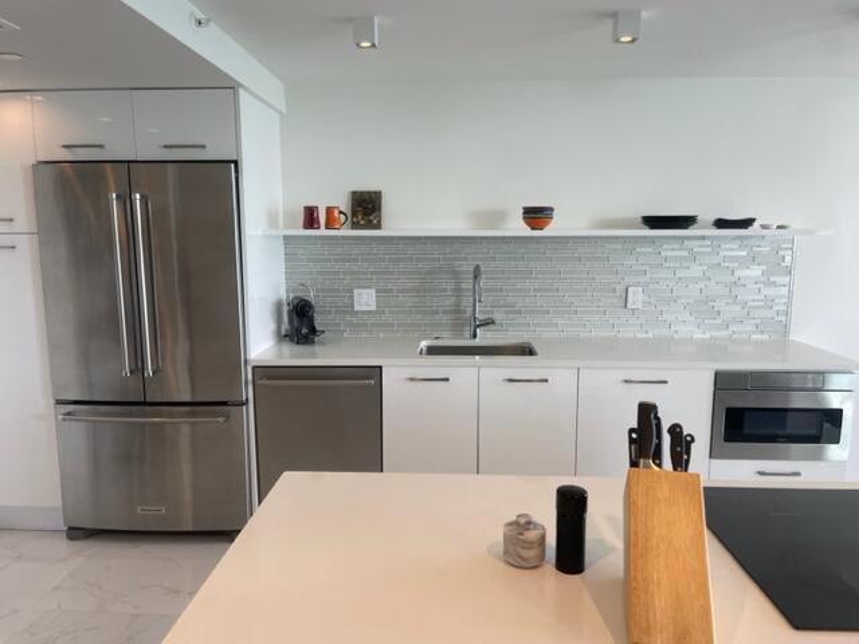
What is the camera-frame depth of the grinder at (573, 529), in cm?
115.0
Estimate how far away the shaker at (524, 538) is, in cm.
116.5
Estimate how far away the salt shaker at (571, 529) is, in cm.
115.0
